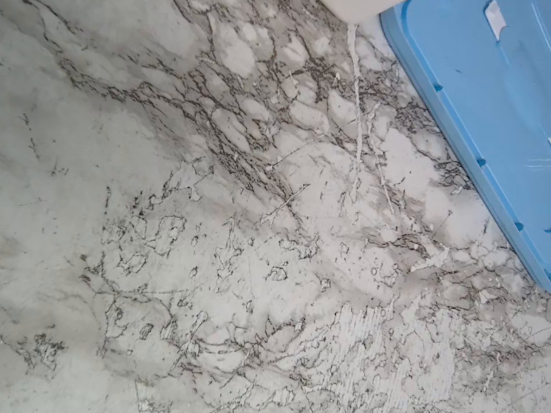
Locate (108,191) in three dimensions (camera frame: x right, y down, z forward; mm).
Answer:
(-90, -7, 211)

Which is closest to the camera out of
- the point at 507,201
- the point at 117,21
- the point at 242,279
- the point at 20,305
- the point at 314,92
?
the point at 20,305

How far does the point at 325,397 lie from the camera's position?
0.913ft

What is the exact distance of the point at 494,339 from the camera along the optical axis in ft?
1.24

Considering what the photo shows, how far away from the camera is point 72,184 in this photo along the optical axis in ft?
0.66

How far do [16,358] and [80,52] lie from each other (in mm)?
148

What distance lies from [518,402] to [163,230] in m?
0.37

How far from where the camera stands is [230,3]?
25.7 centimetres

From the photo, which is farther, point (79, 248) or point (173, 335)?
point (173, 335)

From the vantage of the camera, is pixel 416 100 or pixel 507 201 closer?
pixel 416 100

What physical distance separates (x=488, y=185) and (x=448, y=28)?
5.00 inches

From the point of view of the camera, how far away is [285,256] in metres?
0.27

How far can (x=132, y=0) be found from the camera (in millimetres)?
225

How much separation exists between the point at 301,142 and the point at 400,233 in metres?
0.11

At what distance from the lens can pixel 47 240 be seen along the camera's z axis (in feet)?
0.64

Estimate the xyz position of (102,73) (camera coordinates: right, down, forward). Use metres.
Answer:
(-0.094, -0.067, 0.214)

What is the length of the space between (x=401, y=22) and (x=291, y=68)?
0.338ft

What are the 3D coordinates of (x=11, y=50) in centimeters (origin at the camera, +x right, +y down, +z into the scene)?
(-13.0, -7.1, 19.2)

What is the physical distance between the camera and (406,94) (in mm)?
337

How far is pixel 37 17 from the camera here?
199mm

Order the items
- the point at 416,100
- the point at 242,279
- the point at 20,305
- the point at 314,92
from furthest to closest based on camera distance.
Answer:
the point at 416,100, the point at 314,92, the point at 242,279, the point at 20,305

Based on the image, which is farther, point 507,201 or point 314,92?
point 507,201

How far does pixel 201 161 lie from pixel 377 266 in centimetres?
15.3
